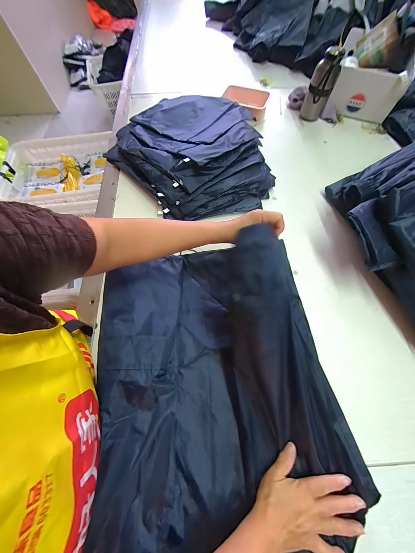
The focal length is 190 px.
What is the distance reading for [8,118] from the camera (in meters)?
1.786

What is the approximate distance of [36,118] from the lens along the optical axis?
1801 mm

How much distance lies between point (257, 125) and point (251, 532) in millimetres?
1009

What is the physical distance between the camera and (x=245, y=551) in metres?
0.239

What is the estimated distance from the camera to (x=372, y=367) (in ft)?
1.222

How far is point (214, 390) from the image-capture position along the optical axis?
0.367 m

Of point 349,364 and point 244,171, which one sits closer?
point 349,364

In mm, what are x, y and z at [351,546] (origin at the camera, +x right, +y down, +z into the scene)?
(212, 398, 279)

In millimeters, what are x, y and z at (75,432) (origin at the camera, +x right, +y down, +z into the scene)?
(-144, 170, 205)

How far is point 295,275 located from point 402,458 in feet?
1.184

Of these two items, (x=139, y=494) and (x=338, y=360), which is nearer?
(x=139, y=494)

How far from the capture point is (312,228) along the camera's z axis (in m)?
0.501

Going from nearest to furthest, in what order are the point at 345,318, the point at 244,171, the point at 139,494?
the point at 139,494 → the point at 345,318 → the point at 244,171

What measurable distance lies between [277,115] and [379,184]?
1.732ft

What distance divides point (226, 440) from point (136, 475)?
0.149 metres

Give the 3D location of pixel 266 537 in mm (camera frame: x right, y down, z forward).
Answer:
(79, 351, 254)

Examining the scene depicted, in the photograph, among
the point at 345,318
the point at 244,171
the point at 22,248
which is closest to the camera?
the point at 22,248

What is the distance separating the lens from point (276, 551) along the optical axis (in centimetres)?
25.4

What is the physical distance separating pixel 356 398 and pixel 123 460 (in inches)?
16.03

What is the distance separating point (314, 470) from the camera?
307 millimetres

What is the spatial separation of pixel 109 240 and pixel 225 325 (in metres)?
0.271

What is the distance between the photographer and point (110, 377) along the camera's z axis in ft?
1.059

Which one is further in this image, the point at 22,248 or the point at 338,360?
the point at 338,360
